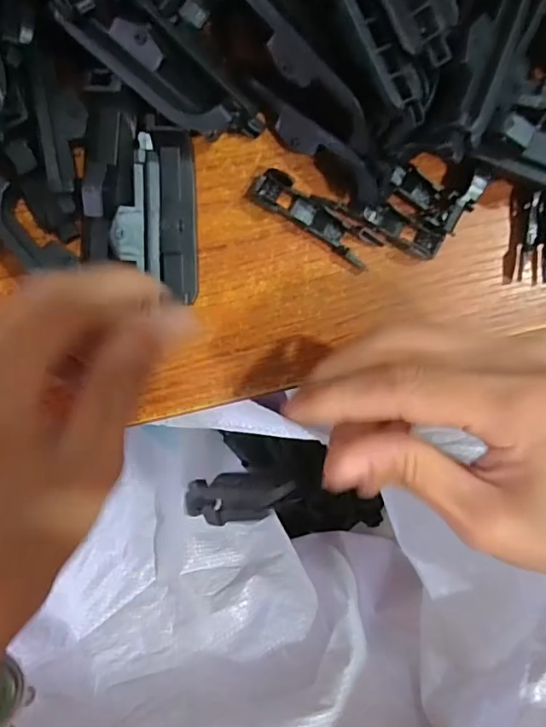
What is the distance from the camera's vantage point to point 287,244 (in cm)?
22.1

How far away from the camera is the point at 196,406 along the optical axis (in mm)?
224

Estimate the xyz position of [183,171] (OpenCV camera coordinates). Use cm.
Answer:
(-3.5, -7.5, 20.8)

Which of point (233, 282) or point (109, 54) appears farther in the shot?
point (233, 282)

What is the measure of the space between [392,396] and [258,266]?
3.54 inches

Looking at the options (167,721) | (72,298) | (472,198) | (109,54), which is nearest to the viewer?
(72,298)

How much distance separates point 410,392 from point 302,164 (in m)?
0.113

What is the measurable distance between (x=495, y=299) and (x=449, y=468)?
92 millimetres

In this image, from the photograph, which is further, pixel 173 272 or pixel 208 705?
pixel 208 705

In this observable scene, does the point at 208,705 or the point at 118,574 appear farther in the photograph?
the point at 118,574

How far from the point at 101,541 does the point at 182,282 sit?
0.227m

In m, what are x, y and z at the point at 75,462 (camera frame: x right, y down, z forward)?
(-0.053, 0.027, 0.143)

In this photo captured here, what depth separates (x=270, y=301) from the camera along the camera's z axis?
0.222 m

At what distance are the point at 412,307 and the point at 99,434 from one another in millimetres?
140

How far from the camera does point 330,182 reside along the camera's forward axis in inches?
8.65

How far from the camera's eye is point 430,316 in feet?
0.743

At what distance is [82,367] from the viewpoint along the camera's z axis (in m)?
0.144

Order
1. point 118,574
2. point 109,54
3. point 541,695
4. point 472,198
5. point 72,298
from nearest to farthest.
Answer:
point 72,298 → point 109,54 → point 472,198 → point 541,695 → point 118,574

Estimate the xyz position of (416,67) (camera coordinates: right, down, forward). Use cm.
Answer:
(4.8, -9.8, 17.8)

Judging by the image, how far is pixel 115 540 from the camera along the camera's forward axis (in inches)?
14.50

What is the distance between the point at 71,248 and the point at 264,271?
0.078 metres

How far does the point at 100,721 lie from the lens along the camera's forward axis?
264mm

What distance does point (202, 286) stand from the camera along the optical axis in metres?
0.220
